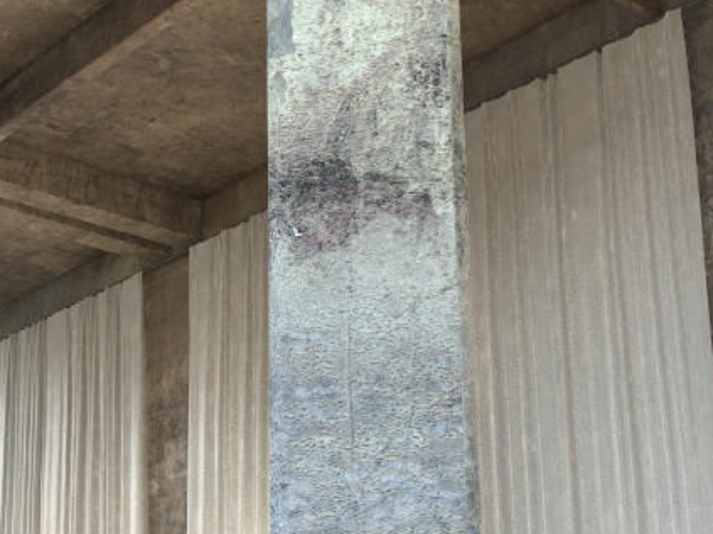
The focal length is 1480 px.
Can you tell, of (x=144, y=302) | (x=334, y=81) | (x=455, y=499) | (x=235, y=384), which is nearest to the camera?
(x=455, y=499)

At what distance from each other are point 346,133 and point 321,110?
61 millimetres

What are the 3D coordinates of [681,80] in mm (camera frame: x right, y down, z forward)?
(2959, -1683, 13749)

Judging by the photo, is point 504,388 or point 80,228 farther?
point 80,228

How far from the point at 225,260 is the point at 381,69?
16.1 meters

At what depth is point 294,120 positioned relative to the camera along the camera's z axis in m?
2.49

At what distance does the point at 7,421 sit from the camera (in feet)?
72.1

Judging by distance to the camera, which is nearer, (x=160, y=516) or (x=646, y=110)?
(x=646, y=110)

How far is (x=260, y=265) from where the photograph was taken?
58.9 feet

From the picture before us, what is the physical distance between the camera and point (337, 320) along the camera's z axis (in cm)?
237

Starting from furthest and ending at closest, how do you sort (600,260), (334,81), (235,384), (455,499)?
(235,384) → (600,260) → (334,81) → (455,499)

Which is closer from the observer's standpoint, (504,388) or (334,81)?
(334,81)

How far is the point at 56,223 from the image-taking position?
18742 millimetres

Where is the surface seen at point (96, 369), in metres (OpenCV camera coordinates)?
(-3.57, 1.42, 20.34)

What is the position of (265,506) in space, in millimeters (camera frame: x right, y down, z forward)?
(-1052, 2762, 16916)

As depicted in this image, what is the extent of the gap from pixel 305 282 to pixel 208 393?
16.0 meters

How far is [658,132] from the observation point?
13806 millimetres

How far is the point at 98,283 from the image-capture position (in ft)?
69.3

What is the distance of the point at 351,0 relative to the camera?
2.57m

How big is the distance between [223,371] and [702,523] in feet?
24.0

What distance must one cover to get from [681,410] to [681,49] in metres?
3.37

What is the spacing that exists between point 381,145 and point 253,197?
53.5 ft

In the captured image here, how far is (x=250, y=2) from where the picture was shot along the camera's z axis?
49.3 feet
